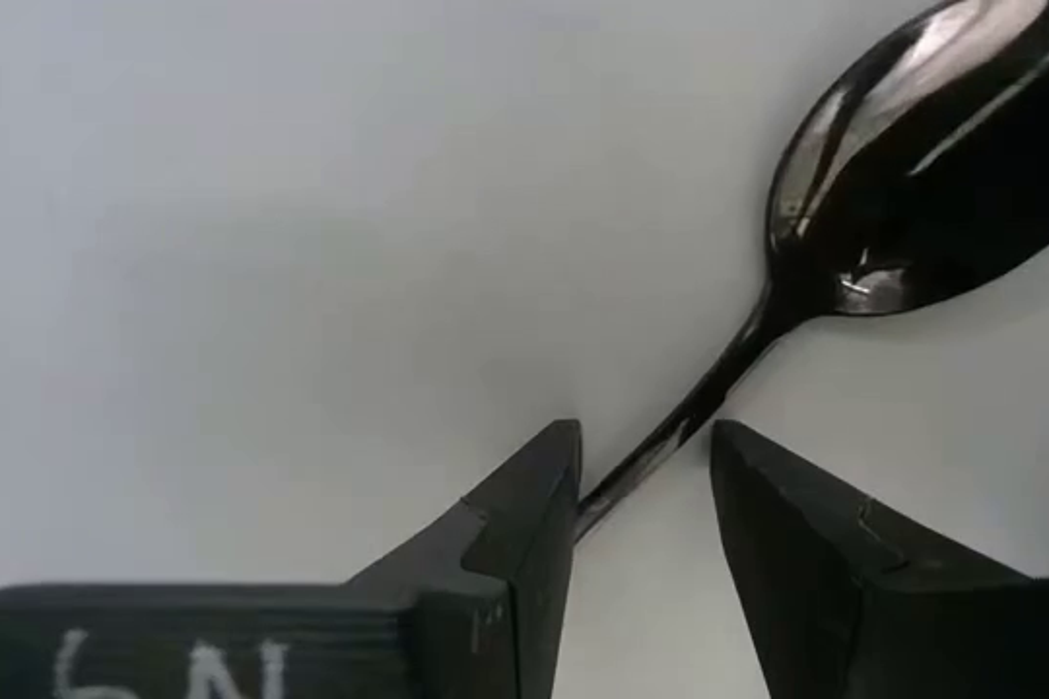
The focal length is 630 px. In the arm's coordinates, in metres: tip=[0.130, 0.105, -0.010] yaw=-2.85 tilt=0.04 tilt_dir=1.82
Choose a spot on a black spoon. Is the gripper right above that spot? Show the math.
Black spoon: pixel (970, 156)
Where the gripper would land: (658, 449)
Offset right in the picture ≈ 0.038 m
Offset up in the picture ≈ 0.050 m
Picture right, in the arm's axes = (cos(yaw), sin(yaw)) = (cos(-2.85), sin(-2.85)) = (-0.958, -0.287)
Picture up, in the arm's axes = (-sin(yaw), cos(yaw)) = (0.287, -0.958)
Move = offset right * picture right + offset up * picture up = 0.038 * (-0.958, -0.287) + 0.050 * (0.287, -0.958) = (-0.022, -0.059) m
Goal = tip + move = (0.130, 0.105) + (-0.022, -0.059) = (0.108, 0.046) m
Distance to move = sqrt((-0.022)^2 + (-0.059)^2) = 0.063 m
Lined up (within 0.02 m)? 0.063 >= 0.02, so no
